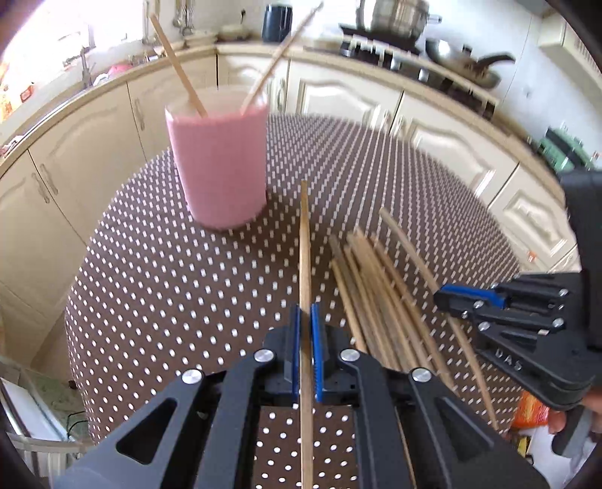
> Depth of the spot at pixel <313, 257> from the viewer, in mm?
200 millimeters
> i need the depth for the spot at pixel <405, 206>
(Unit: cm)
26.0 centimeters
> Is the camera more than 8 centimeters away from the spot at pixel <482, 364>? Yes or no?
yes
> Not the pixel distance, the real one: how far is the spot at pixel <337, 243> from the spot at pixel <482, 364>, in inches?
7.6 inches
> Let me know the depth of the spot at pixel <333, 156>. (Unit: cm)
29.9 centimeters
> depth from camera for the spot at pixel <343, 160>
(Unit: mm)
296 millimeters
